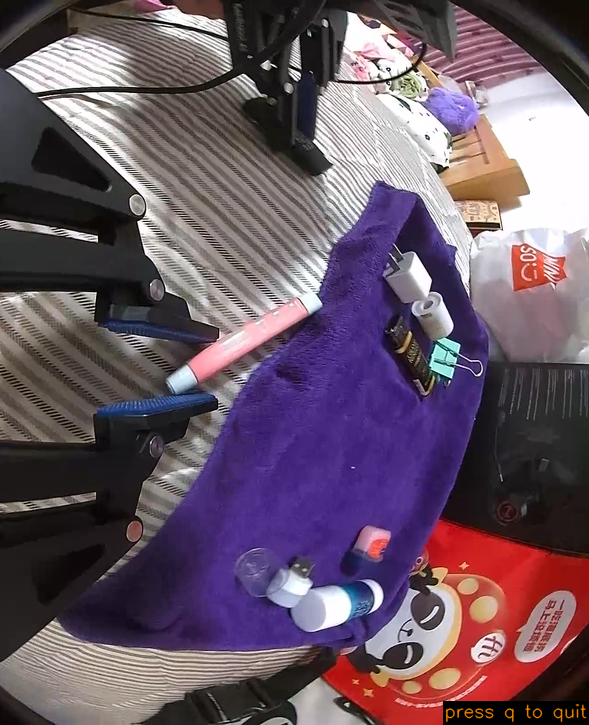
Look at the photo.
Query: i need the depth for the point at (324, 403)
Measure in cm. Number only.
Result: 16.2
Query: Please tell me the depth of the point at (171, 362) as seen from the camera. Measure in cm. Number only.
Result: 11.9
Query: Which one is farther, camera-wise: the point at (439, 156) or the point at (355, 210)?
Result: point at (439, 156)
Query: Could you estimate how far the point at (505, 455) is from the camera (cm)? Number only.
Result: 21.6
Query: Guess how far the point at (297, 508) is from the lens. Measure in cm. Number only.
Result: 15.2
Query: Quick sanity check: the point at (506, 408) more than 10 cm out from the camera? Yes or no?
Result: yes
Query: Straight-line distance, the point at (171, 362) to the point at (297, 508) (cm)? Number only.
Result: 11.0
